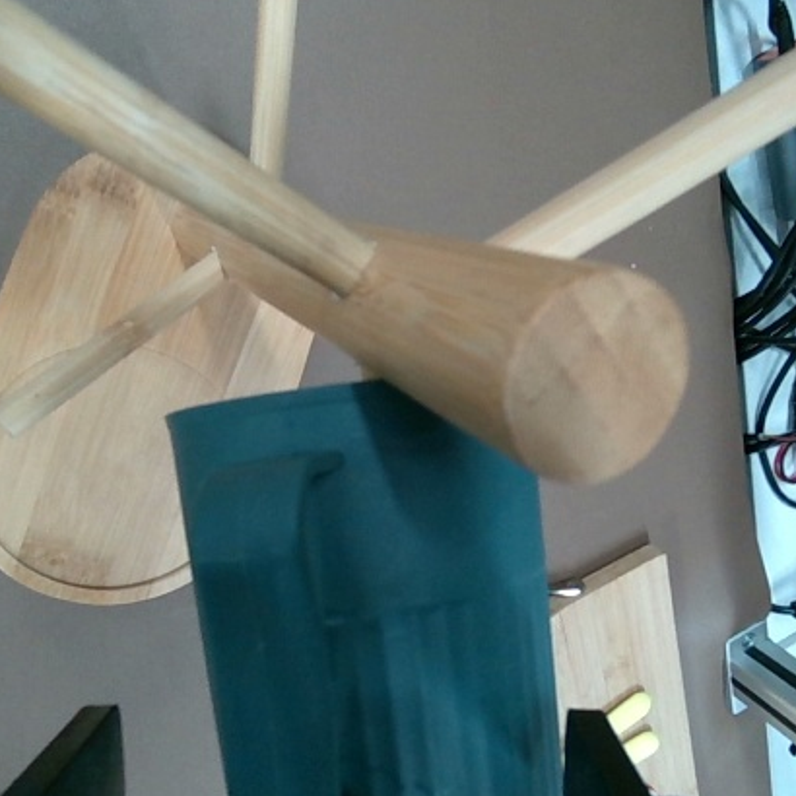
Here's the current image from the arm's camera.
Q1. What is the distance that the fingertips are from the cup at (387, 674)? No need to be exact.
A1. 2 in

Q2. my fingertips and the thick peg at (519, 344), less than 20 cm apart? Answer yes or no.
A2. yes

